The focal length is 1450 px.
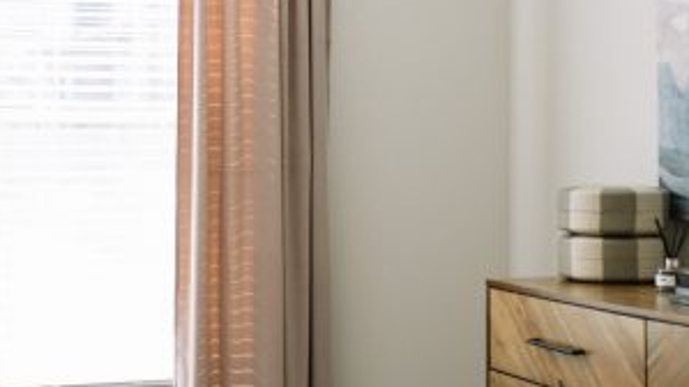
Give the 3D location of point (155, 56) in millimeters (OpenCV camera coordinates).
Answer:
(-564, -410, 4298)

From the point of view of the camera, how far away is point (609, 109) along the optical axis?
416 cm

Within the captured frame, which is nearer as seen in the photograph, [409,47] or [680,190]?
[680,190]

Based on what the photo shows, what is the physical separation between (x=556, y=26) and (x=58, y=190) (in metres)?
1.57

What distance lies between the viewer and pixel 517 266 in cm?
464

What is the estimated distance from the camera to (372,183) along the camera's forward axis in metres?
4.52

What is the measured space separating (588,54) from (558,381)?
1174 mm

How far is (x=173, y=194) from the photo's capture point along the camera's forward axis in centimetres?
430

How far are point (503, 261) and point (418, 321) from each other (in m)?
0.34

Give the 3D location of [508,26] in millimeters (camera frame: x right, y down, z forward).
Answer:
(520, -534, 4670)

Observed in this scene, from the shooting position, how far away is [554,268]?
4.52m

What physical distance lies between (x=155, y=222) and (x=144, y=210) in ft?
0.16

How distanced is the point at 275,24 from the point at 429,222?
0.83 metres

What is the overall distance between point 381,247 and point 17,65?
126cm

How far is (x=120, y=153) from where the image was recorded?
14.0 ft

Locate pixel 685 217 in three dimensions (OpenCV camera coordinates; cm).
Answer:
(86, 6, 376)

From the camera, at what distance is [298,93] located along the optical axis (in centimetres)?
431

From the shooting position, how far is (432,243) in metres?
4.61

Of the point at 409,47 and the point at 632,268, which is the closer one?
the point at 632,268

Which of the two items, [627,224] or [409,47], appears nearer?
[627,224]

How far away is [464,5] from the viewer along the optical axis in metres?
4.62
